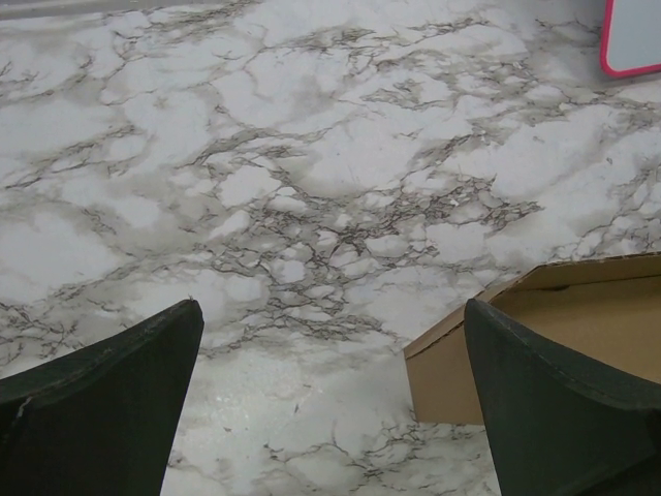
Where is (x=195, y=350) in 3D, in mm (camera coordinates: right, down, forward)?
(-42, 33, 143)

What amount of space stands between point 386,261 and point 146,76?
319 mm

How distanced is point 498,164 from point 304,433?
0.319 meters

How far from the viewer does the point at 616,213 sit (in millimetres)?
437

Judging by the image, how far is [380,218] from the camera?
426 millimetres

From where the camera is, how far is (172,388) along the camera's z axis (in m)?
0.126

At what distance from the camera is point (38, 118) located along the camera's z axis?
456mm

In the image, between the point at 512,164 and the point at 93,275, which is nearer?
the point at 93,275

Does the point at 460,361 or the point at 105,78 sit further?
the point at 105,78

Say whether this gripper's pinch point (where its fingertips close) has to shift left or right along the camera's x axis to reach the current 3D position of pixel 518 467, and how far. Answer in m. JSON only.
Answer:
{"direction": "right", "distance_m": 0.043}

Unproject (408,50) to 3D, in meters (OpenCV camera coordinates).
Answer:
(0.090, -0.226, 0.509)

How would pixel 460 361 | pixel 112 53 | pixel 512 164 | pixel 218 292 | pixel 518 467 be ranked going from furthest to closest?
1. pixel 112 53
2. pixel 512 164
3. pixel 218 292
4. pixel 460 361
5. pixel 518 467

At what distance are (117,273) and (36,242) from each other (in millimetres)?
79

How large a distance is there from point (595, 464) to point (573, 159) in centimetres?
46.5

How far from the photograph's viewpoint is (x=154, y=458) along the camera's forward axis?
11.5 centimetres

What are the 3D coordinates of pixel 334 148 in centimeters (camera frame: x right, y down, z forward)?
(0.4, -10.1, 45.4)

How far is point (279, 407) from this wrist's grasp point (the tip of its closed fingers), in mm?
240

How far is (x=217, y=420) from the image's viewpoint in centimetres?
35.4

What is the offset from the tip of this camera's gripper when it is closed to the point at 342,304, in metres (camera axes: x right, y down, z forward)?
(0.010, 0.029, 0.244)

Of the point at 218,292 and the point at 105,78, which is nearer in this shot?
the point at 218,292

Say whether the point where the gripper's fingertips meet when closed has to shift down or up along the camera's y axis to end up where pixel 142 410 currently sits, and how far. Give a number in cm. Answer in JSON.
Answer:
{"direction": "down", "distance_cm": 1.8}

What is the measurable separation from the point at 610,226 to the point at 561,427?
428 mm

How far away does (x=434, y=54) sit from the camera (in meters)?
0.508

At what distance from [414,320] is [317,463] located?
0.140 metres

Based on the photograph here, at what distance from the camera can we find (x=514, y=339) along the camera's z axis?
10.3 cm

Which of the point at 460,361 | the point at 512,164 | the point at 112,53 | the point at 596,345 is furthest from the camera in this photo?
the point at 112,53

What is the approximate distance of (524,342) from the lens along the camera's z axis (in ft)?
0.328
